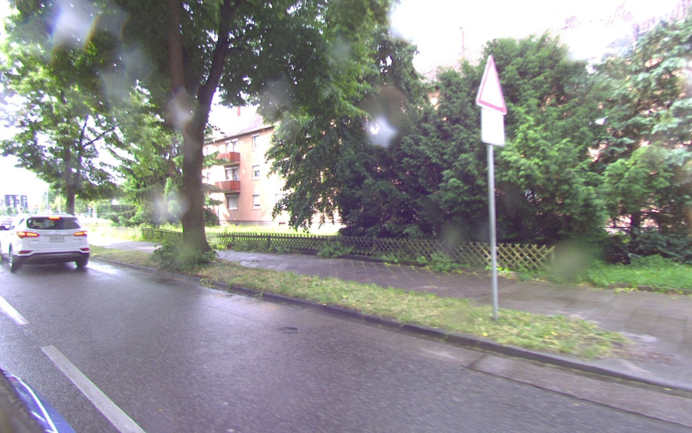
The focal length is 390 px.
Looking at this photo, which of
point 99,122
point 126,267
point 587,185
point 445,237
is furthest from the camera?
point 99,122

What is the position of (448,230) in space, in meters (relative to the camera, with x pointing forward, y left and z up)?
(11.60, -3.06, -0.41)

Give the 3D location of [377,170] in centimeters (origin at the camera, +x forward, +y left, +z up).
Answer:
(1482, -118, 167)

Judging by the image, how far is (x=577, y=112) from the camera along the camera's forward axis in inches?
383

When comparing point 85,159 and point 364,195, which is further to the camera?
point 85,159

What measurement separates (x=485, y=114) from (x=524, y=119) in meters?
4.97

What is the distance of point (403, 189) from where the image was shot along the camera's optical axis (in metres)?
13.2

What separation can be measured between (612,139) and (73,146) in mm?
22463

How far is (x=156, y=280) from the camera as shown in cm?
1086

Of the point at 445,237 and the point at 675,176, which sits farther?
the point at 445,237

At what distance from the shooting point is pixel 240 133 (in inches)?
1554

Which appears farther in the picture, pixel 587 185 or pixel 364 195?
pixel 364 195

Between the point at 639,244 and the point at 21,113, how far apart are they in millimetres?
25174

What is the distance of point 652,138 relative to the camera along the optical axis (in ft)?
31.5

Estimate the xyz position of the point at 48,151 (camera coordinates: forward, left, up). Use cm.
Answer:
(1906, 1427, 303)

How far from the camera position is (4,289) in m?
8.52

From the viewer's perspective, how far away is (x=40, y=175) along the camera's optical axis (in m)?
19.4

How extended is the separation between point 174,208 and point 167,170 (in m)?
5.18

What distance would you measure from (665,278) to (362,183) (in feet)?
29.3

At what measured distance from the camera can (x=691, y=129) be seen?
8.88m

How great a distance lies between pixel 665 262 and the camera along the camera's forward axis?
9.00 metres

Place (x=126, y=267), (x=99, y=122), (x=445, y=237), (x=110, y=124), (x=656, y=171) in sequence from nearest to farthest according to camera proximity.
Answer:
(x=656, y=171)
(x=445, y=237)
(x=126, y=267)
(x=110, y=124)
(x=99, y=122)

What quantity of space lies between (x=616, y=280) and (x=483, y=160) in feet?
12.4
